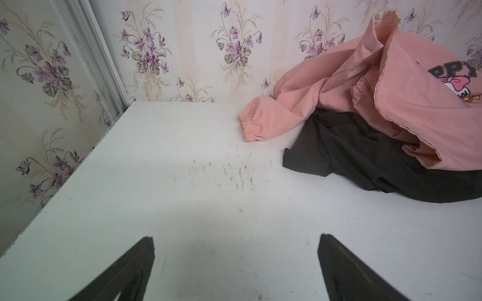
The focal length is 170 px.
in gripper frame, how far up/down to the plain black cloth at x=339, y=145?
41 millimeters down

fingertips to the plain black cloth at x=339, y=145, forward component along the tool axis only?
Approximately 202 millimeters

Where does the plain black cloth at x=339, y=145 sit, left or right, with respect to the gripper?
Right

